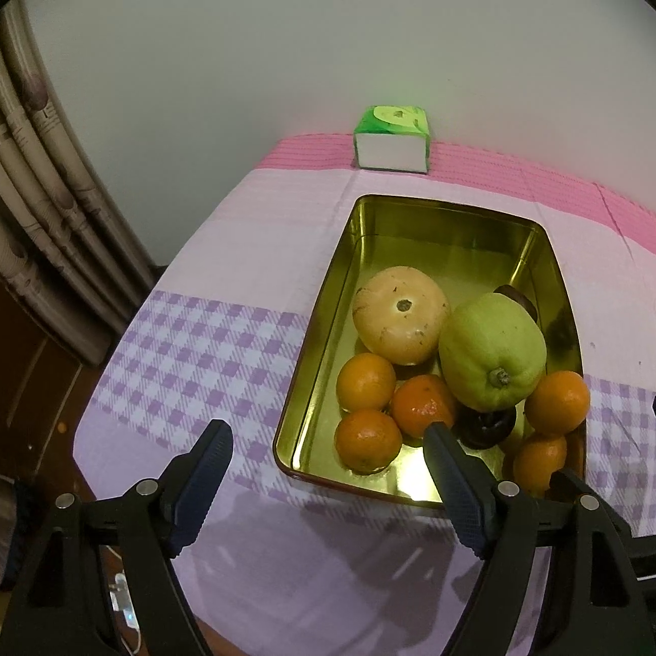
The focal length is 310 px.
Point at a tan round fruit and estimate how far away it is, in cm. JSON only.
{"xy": [401, 311], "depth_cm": 18.5}
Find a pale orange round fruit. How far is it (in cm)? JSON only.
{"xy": [368, 440], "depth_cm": 16.1}
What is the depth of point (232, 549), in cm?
16.4
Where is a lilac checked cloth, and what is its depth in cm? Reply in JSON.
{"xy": [188, 363], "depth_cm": 24.2}
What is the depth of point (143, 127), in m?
0.501
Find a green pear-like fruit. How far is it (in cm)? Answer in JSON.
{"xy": [491, 342], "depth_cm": 12.9}
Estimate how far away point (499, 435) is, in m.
0.165
